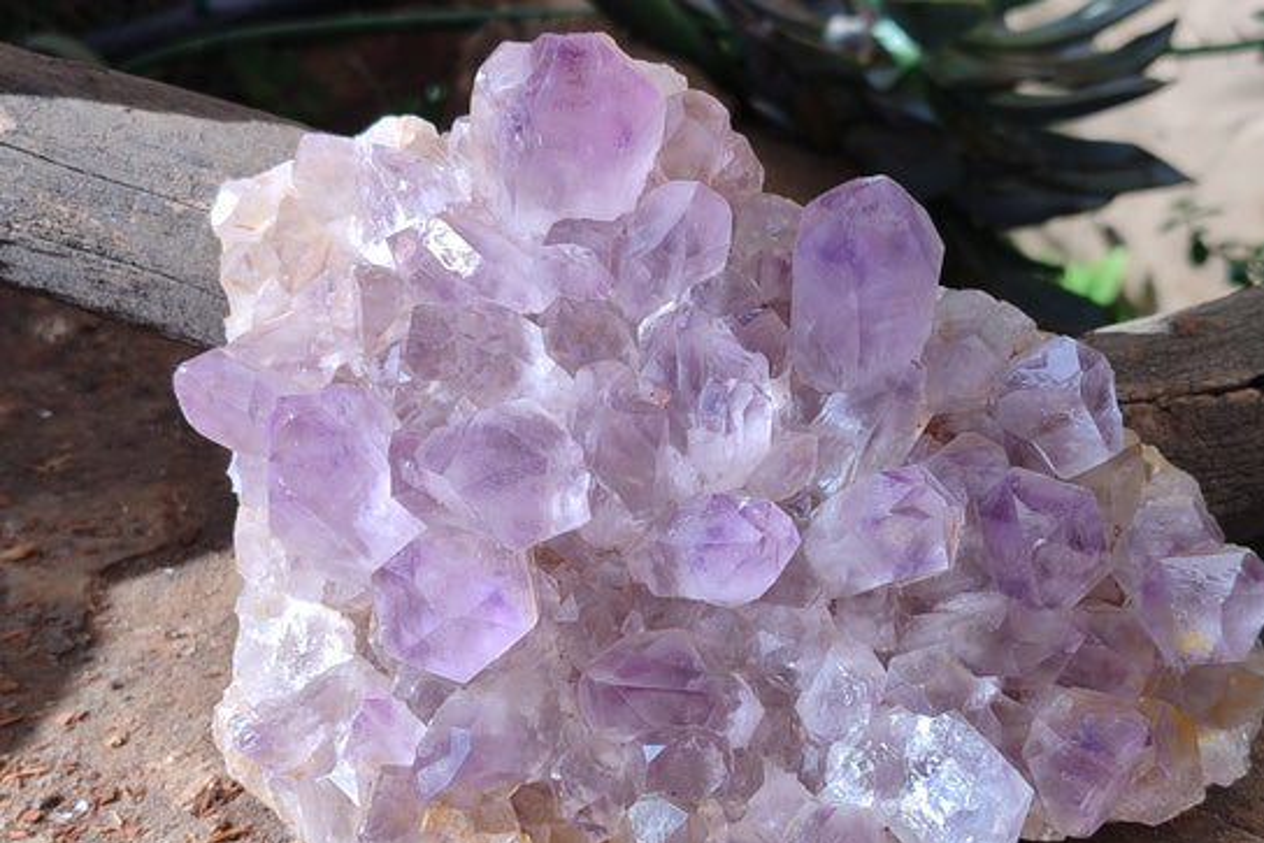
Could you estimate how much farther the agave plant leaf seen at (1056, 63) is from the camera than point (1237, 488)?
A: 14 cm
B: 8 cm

A: 14 cm

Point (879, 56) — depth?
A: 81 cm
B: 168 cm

A: 81 cm

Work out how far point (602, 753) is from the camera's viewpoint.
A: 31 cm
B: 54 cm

B: 54 cm

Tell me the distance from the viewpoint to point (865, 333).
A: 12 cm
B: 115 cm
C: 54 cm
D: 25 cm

C: 54 cm

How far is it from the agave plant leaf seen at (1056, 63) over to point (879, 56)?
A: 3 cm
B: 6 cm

B: 6 cm

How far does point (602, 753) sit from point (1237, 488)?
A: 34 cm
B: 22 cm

B: 22 cm

